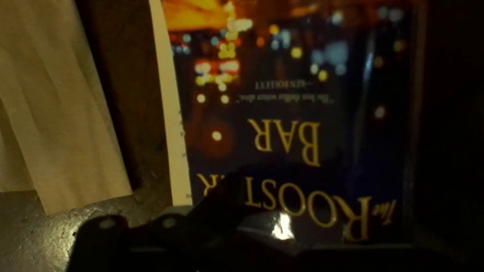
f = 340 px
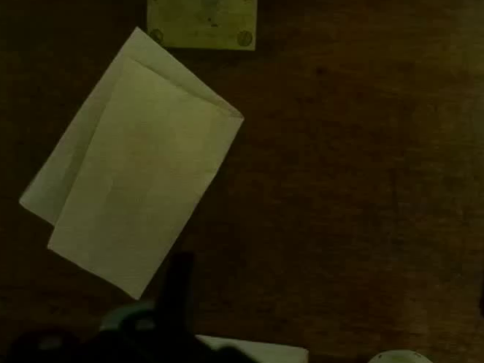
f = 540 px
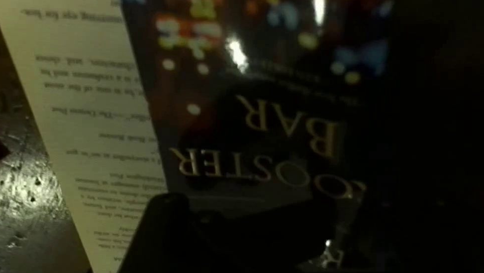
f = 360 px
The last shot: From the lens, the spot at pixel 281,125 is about 6 inches away.
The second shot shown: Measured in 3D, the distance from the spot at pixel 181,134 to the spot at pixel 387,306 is 8 inches.
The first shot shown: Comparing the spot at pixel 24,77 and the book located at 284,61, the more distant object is the spot at pixel 24,77.
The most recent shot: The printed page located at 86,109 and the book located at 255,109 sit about 3 inches from each other.
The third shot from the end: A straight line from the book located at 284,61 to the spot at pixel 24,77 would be 7 inches long.
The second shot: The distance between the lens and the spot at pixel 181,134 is 15 inches.
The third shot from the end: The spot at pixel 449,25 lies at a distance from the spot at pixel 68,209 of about 10 inches.
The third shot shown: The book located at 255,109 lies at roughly 6 inches from the camera.
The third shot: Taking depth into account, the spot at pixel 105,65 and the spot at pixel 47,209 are 5 inches apart.
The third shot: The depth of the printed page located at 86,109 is 7 inches.
